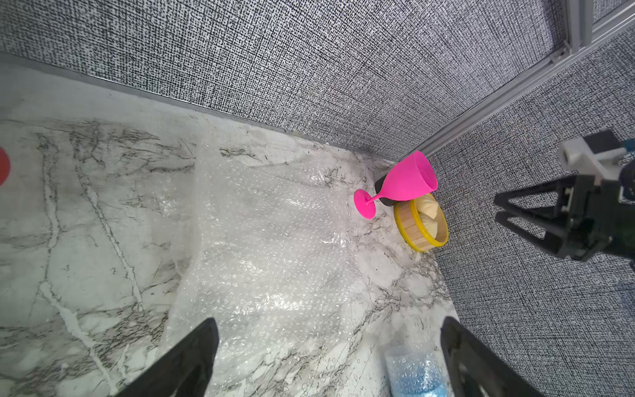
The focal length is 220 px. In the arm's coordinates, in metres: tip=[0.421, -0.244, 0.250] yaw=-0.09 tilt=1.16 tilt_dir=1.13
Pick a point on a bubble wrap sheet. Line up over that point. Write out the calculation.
Bubble wrap sheet: pixel (272, 275)
Spot straight below the gripper: (198, 344)
Gap right in the image: about 0.078 m
Gap up in the image: about 0.085 m
Image right, in the arm's axes = (cos(yaw), sin(yaw)) = (cos(-0.09), sin(-0.09)) = (0.996, -0.090)
Image up, in the arm's axes = (-sin(yaw), cos(yaw)) = (0.090, 0.996)
Move = gap right * image right + gap up * image up = 0.078 * (0.996, -0.090) + 0.085 * (0.090, 0.996) = (0.085, 0.078) m
Target = tip + move = (0.421, -0.244) + (0.085, 0.078) = (0.506, -0.166) m
Length of the move = sqrt(0.085^2 + 0.078^2) = 0.115 m
Lined up to begin with (within 0.02 m)? 0.115 >= 0.02, so no
